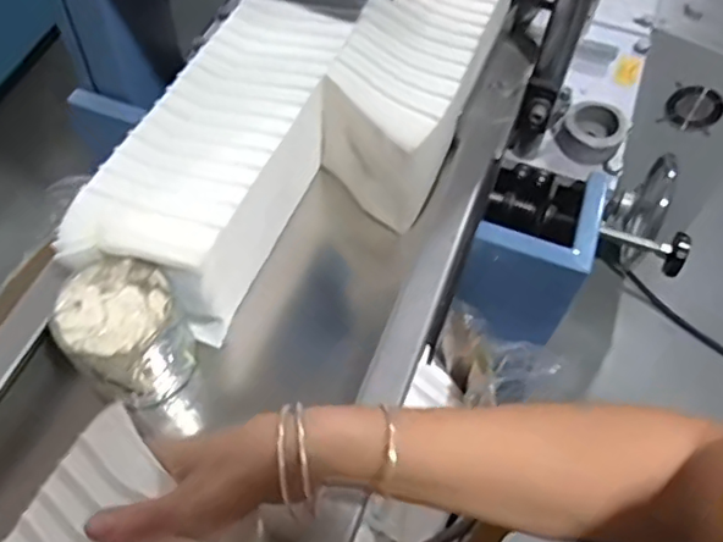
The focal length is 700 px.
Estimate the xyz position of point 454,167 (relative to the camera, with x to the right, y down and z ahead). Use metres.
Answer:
(0.092, -0.102, 0.687)

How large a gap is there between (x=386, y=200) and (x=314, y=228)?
0.163 m

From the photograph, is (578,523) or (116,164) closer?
(578,523)

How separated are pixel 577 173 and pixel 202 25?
2.004 feet

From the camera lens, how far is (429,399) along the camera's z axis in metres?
0.857

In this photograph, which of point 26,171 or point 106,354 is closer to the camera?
point 106,354

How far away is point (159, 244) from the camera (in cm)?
50.4

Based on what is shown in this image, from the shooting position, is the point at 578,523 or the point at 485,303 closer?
the point at 578,523

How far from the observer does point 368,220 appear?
68.0cm

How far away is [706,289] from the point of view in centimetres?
166.9

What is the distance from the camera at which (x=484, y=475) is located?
0.368 m

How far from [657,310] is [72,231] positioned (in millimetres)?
1431

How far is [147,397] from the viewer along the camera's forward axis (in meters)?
0.537

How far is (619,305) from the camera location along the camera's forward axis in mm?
1645

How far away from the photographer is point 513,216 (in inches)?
36.18

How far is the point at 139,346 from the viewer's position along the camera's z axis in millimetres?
484

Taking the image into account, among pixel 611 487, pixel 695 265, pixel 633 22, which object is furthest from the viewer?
pixel 695 265

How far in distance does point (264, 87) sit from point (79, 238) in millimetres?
200

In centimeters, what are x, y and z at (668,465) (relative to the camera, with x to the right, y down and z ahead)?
(15.5, 9.8, 35.2)

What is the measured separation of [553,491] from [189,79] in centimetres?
43.7

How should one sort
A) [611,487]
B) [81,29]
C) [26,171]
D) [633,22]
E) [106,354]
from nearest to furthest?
[611,487]
[106,354]
[81,29]
[633,22]
[26,171]

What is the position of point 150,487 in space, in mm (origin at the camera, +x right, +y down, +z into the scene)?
(-122, 126, 405)

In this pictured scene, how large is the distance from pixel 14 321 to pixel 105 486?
20.1 centimetres
